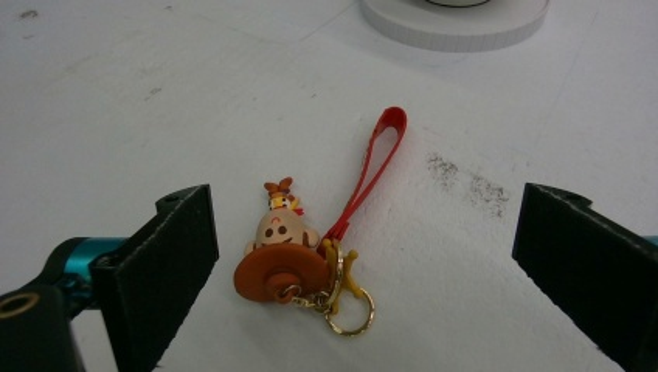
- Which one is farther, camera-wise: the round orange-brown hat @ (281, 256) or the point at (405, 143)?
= point at (405, 143)
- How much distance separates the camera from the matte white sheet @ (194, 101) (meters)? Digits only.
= 0.251
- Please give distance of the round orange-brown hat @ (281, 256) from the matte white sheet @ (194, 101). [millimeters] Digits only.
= 166
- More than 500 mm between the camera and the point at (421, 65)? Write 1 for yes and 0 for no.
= 0
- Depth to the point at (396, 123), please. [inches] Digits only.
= 8.7
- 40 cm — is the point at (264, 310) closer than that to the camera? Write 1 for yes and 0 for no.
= 1
